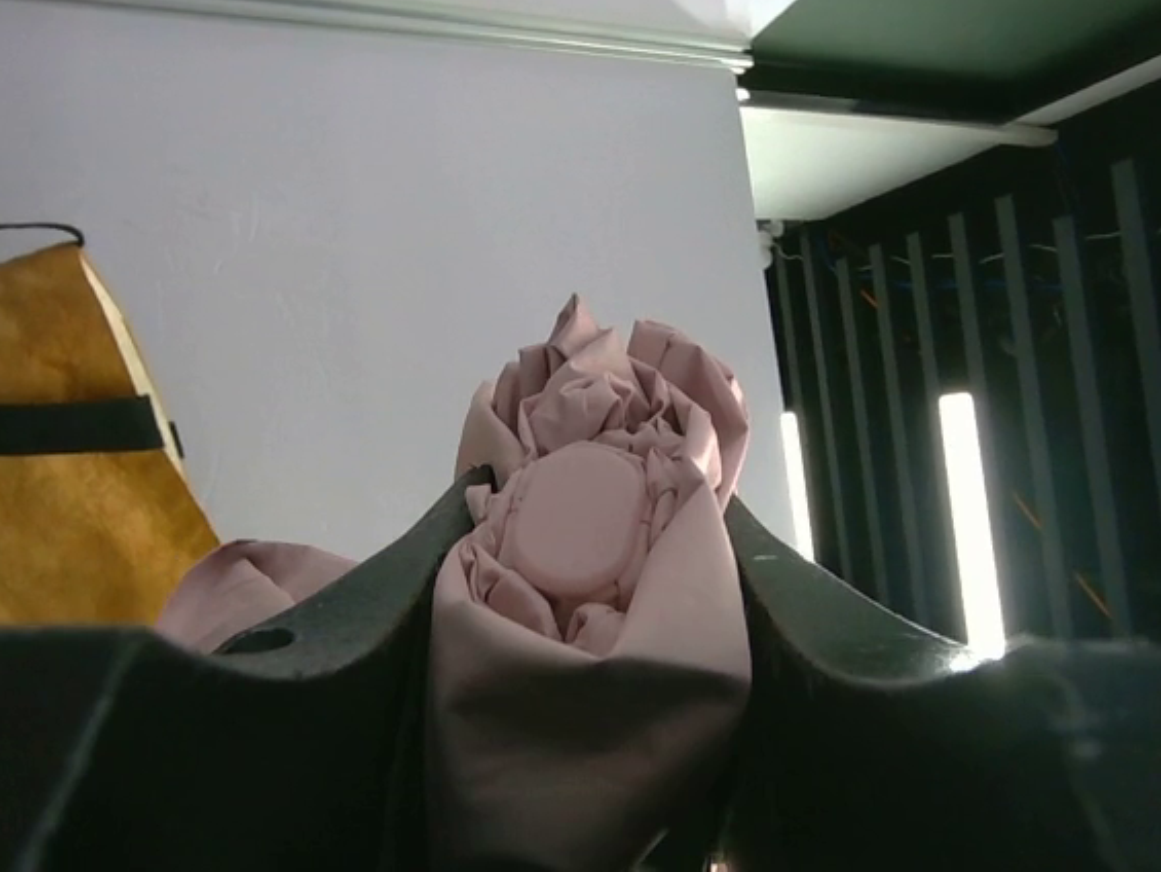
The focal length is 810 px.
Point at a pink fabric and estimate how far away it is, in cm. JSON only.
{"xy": [586, 644], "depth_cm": 9.5}
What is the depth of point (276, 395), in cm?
78.8
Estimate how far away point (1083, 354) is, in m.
1.788
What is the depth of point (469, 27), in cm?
89.8
